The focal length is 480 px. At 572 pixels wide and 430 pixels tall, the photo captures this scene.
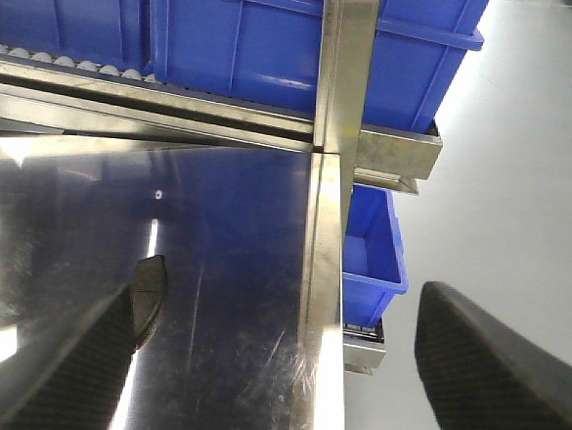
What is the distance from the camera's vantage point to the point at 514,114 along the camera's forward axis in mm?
2244

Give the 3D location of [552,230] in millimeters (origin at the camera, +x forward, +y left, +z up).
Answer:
(1678, -907, -52)

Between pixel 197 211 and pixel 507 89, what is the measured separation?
228.3 cm

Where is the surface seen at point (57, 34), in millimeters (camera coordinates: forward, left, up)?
(751, 360, 283)

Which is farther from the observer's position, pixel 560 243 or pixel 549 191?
pixel 549 191

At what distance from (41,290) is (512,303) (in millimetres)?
1446

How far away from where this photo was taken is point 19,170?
62.9 cm

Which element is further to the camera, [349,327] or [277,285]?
[349,327]

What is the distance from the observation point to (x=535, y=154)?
201.5 cm

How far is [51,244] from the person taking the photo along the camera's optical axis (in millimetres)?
529

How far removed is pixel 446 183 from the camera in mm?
1869

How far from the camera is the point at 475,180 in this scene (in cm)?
188.4

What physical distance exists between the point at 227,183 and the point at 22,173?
0.868 ft

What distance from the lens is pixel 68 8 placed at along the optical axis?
0.721 m

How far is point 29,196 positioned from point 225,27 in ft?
1.141

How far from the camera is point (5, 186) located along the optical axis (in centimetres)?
60.4

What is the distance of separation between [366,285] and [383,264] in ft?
0.551

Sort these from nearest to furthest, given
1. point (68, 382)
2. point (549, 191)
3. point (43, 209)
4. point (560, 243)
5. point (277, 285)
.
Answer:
point (68, 382)
point (277, 285)
point (43, 209)
point (560, 243)
point (549, 191)

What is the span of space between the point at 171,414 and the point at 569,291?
158.8 centimetres

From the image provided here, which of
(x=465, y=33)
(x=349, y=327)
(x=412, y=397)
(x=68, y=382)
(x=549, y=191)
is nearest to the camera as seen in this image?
(x=68, y=382)

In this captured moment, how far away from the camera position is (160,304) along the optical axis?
47.1 cm

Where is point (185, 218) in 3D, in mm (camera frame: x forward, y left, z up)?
(573, 119, -5)

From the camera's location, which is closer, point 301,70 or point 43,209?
point 43,209
